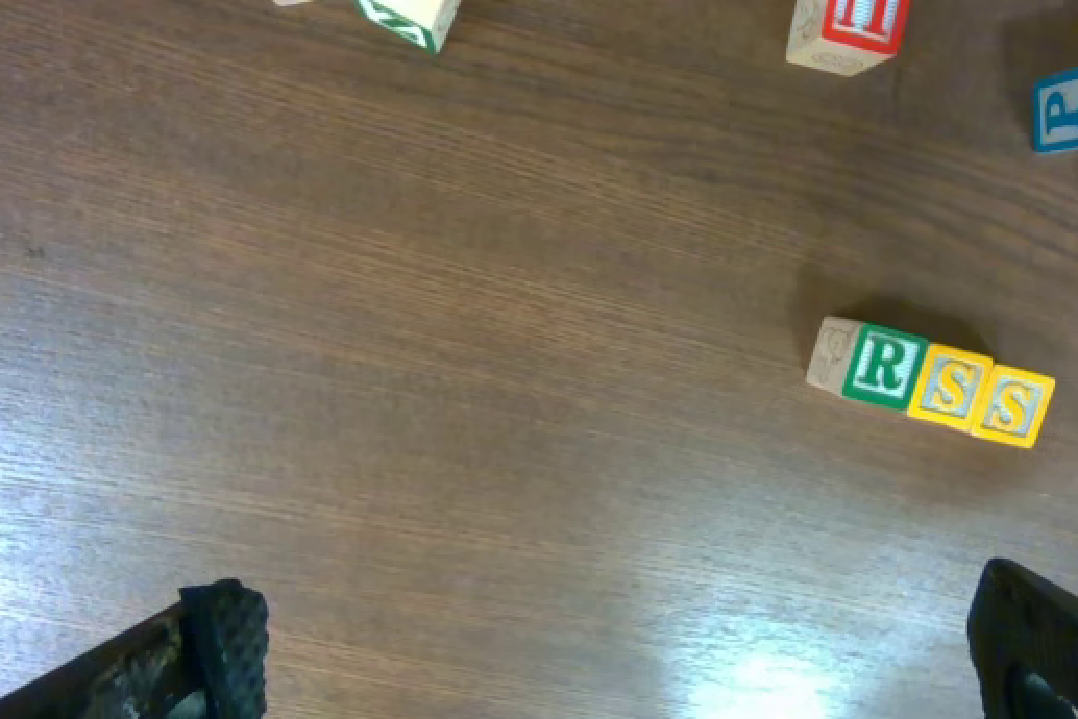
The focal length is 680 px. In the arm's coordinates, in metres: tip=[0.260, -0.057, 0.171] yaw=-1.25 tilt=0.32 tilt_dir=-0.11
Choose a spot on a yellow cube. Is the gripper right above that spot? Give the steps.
Yellow cube: at (1010, 409)
Where the gripper would land: (530, 385)
Gap right in the picture ≈ 0.191 m
Gap up in the picture ≈ -0.008 m
Picture right, in the arm's axes = (cos(yaw), sin(yaw)) = (cos(-1.25), sin(-1.25)) = (0.315, -0.949)
Picture up, in the arm's axes = (-sin(yaw), cos(yaw)) = (0.949, 0.315)
Move = gap right × picture right + gap up × picture up = 0.191 × (0.315, -0.949) + (-0.008) × (0.949, 0.315) = (0.053, -0.184) m
Target = tip + move = (0.260, -0.057) + (0.053, -0.184) = (0.313, -0.241) m
Length of the move = √(0.053² + (-0.184)²) = 0.191 m
Lined up (within 0.02 m)? 0.191 ≥ 0.02, so no
